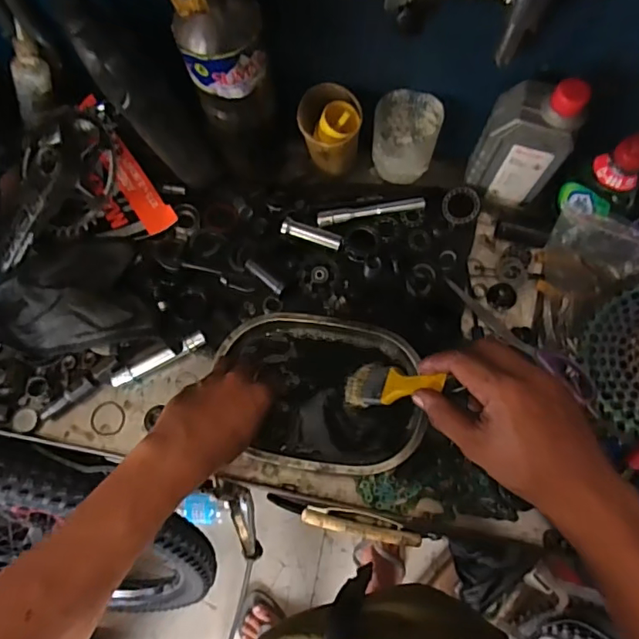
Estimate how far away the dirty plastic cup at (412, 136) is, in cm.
60.4
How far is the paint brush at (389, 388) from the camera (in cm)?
48.3
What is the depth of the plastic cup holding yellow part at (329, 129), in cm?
60.1
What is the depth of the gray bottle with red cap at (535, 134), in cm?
54.4
